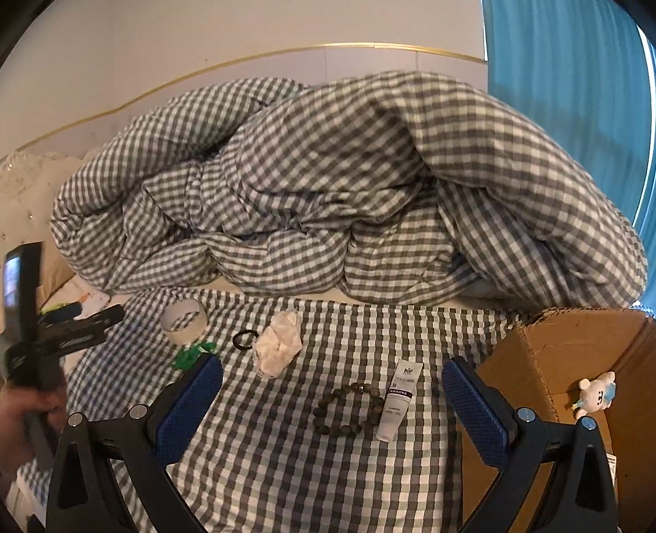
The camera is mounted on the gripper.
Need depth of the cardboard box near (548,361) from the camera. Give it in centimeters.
19 centimeters.
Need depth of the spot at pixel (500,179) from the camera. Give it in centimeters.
22 centimeters.
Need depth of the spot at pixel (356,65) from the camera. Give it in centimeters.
91 centimeters.
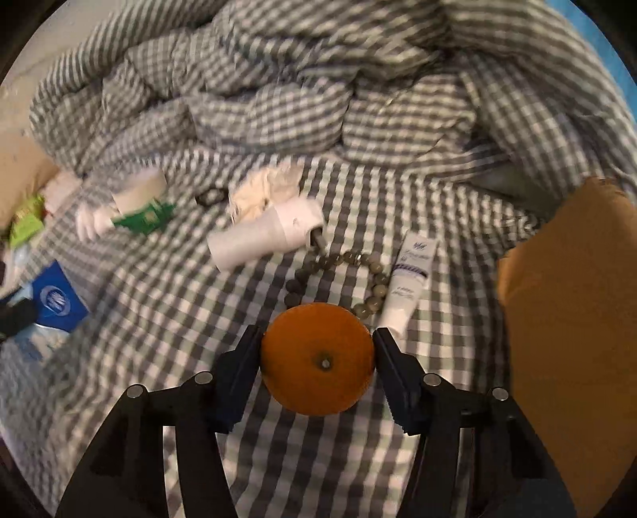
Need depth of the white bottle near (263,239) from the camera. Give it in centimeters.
20 centimeters.
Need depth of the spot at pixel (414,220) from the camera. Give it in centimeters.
25 centimeters.
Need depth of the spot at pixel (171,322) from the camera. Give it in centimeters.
17 centimeters.
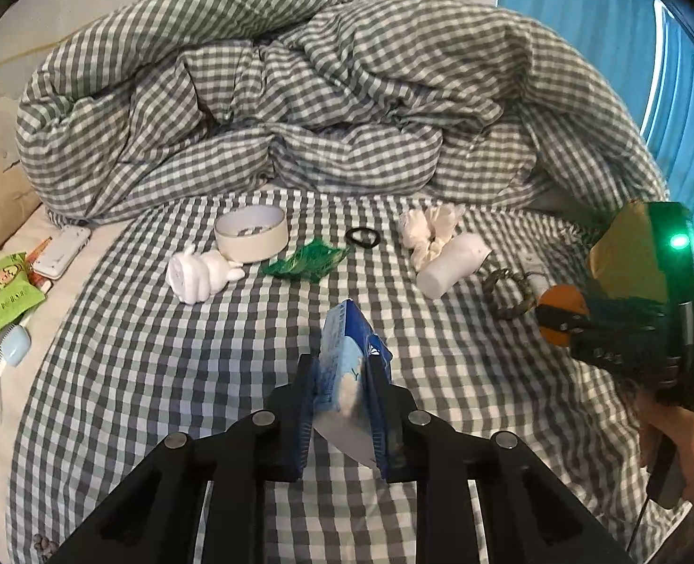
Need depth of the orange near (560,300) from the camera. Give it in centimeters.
20 centimeters.
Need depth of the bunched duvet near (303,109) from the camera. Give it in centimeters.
36 centimeters.
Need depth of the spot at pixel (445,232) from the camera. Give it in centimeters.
32 centimeters.
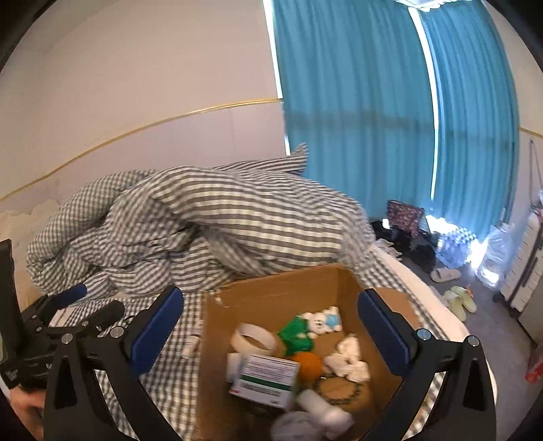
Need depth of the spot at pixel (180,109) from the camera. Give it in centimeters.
110 centimeters.
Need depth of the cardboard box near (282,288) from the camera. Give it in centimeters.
37 centimeters.
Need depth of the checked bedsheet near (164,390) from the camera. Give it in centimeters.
28 centimeters.
